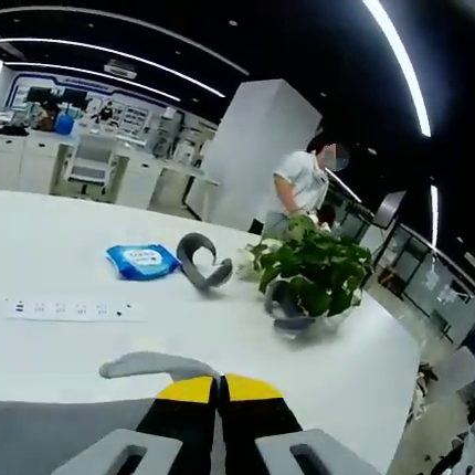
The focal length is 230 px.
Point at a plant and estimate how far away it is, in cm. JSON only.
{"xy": [326, 267], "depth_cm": 59.8}
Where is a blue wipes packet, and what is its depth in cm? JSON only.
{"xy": [137, 262], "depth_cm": 54.2}
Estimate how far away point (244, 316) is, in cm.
60.0
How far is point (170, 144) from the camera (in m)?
3.006
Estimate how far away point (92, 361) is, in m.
0.297
